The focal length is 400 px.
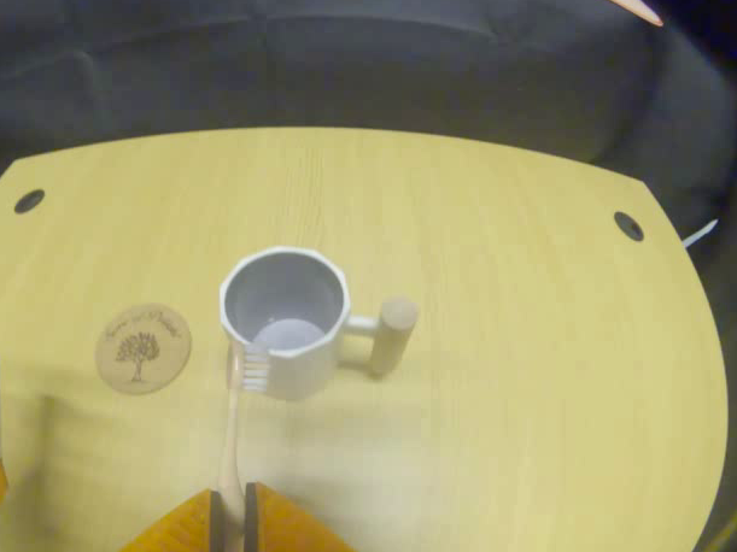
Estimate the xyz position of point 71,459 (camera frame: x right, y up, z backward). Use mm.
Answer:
(-226, -163, -216)

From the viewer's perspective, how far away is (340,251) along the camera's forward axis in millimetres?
406

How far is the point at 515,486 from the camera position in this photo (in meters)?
0.268

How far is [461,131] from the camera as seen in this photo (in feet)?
1.840

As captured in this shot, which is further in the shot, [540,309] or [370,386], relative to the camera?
[540,309]

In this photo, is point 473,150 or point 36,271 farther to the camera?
point 473,150

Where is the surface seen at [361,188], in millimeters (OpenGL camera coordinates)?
(-3, 120, -479)

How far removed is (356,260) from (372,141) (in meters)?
0.254

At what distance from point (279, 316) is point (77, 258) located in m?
0.257

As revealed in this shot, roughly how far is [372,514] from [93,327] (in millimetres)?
308

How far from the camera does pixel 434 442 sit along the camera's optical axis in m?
0.285

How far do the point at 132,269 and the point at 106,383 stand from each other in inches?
5.64

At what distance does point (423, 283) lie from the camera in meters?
0.388

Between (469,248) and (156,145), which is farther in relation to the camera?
(156,145)

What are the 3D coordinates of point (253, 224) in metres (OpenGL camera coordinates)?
(-0.119, 0.065, -0.416)

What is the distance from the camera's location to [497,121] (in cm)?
53.6

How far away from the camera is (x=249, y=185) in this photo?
0.462 m

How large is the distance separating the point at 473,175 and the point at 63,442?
0.572 m

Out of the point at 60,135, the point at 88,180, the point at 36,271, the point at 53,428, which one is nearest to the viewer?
the point at 53,428

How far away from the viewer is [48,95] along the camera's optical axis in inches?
18.60

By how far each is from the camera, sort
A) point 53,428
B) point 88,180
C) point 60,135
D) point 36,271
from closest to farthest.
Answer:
1. point 53,428
2. point 36,271
3. point 88,180
4. point 60,135

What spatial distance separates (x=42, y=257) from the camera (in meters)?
0.348

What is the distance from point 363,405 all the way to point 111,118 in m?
0.640
